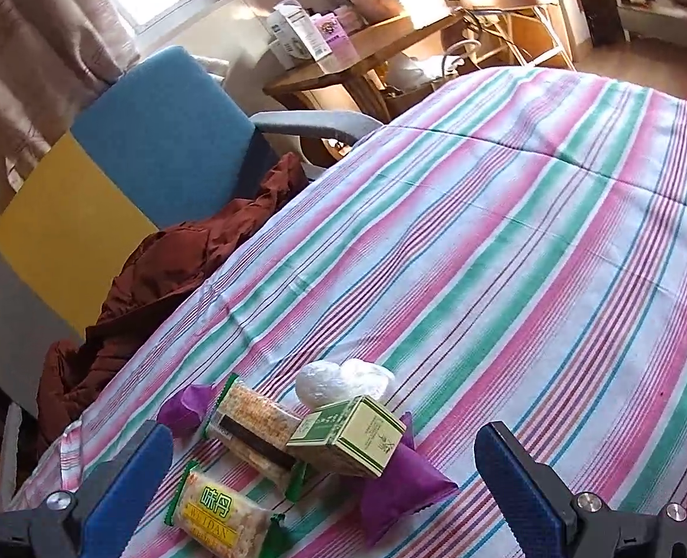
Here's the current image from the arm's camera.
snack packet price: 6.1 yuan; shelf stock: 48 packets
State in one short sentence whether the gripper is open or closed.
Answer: The gripper is open.
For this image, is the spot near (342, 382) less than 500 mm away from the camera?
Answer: Yes.
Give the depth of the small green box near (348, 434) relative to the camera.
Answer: 155 mm.
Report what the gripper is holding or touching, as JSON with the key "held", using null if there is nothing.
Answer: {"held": null}
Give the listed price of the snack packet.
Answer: 6.1 yuan
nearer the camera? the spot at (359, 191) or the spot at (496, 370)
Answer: The spot at (496, 370).
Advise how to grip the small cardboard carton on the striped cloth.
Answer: Gently, by two opposite sides
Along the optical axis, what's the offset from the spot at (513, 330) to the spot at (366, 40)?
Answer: 724 mm.
